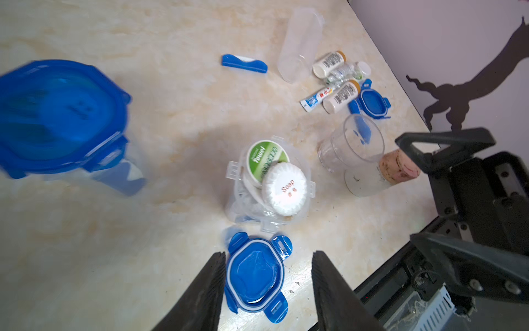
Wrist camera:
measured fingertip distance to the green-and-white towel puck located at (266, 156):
10.0 centimeters
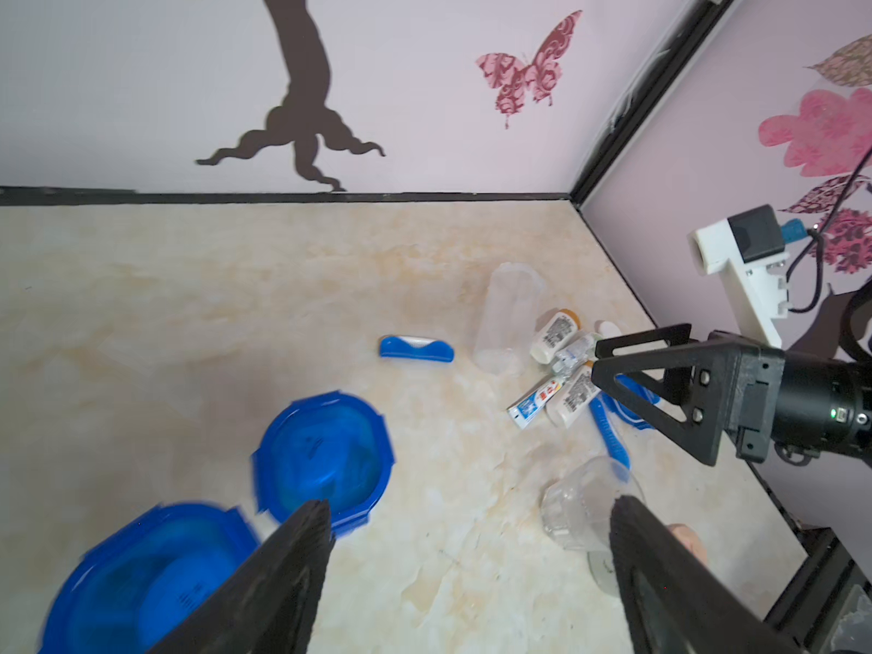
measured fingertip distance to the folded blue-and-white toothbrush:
38.1 centimeters
